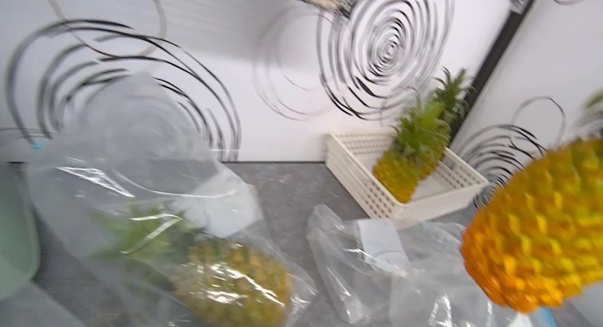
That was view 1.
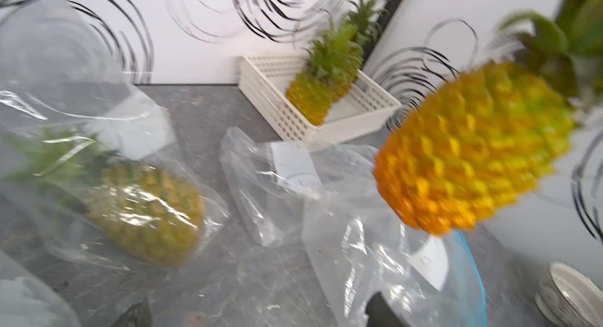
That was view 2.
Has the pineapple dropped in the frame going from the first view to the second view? No.
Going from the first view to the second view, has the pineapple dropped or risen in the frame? Risen.
